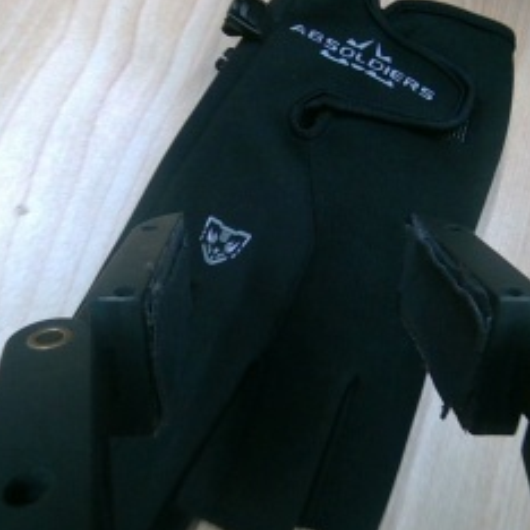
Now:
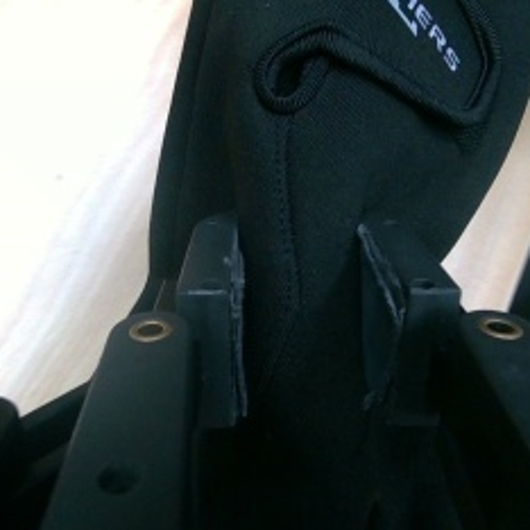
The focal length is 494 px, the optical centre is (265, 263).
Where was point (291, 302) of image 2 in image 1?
moved
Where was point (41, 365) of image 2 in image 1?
hidden
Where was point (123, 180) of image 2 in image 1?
[112, 201]
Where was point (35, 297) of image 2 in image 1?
hidden
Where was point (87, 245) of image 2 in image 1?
[74, 303]
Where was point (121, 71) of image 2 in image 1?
[89, 53]
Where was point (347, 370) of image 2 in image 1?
moved
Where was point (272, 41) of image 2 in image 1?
moved
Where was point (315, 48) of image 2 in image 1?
moved
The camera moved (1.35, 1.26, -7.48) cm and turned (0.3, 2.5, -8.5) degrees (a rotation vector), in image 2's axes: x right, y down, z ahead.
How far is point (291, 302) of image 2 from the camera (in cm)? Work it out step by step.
Match in image 1: it moved, so can't triangulate
Depth ≈ 8.4 cm
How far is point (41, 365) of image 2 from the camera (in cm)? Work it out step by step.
Match in image 1: hidden, so can't triangulate
Depth ≈ 21.5 cm
